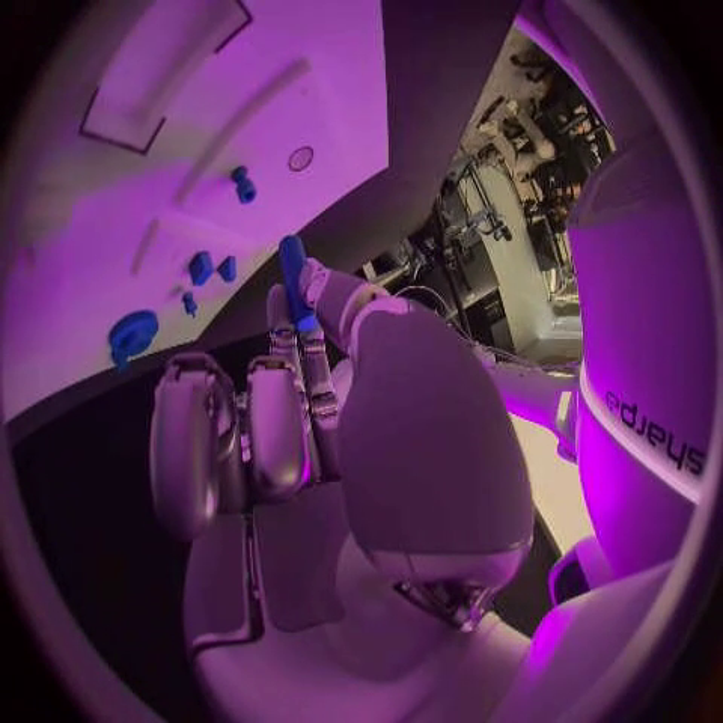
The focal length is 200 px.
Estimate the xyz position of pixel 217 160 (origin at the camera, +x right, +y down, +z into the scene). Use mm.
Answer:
(-88, -101, 87)

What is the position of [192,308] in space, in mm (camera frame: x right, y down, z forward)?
(-182, -46, 178)

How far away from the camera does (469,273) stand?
1279 millimetres

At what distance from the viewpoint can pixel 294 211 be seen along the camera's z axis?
0.197 m

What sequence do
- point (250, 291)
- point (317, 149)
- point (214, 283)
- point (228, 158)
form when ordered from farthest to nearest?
point (250, 291) → point (214, 283) → point (317, 149) → point (228, 158)

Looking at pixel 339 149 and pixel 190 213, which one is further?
pixel 339 149

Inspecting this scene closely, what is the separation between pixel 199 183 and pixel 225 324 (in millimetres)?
323

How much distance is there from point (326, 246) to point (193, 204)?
266 millimetres

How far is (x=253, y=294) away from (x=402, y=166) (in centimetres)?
30.0

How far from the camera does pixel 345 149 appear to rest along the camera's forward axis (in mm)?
150

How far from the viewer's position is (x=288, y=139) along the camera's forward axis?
0.108 m

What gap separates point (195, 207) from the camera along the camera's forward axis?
4.11 inches

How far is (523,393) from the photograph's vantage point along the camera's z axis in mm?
343

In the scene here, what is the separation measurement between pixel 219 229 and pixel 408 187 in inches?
11.77

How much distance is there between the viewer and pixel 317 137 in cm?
12.1

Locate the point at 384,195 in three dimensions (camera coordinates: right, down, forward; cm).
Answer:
(4.4, -21.3, 28.6)

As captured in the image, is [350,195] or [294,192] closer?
[294,192]

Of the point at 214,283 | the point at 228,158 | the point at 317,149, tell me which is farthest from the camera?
the point at 214,283

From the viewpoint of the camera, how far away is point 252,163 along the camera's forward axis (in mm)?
107

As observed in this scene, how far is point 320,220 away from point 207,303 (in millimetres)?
186

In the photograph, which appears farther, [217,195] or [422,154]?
[422,154]

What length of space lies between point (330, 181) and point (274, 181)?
70 millimetres

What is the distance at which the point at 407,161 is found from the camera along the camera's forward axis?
22.3 centimetres
